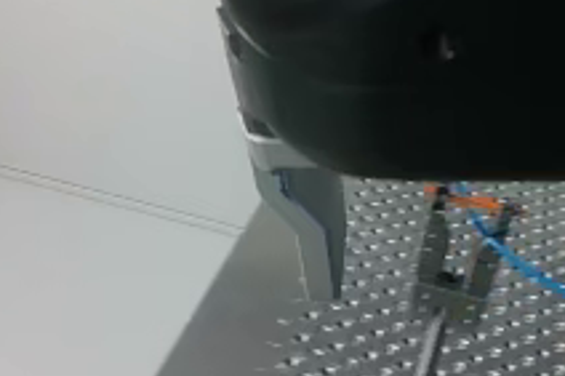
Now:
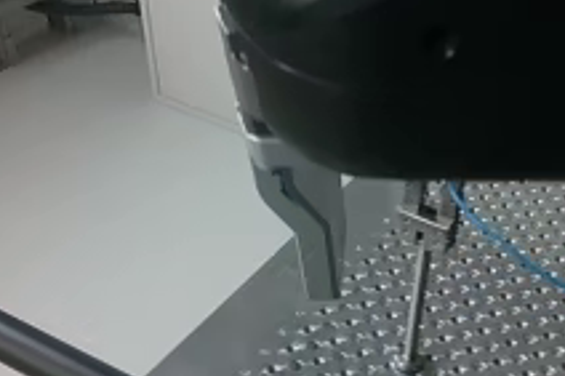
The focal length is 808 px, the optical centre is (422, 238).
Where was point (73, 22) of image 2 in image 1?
out of view
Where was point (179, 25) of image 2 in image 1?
out of view
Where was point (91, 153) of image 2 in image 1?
out of view
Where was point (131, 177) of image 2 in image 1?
out of view
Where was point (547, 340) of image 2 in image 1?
out of view
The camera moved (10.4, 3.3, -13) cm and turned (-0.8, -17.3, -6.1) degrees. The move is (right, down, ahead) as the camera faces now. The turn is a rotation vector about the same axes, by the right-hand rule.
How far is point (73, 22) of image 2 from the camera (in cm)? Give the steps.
Same point in image 1: out of view, so can't triangulate
Estimated depth ≈ 221.6 cm
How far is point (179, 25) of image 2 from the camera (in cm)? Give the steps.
Same point in image 1: out of view, so can't triangulate
Estimated depth ≈ 179.9 cm
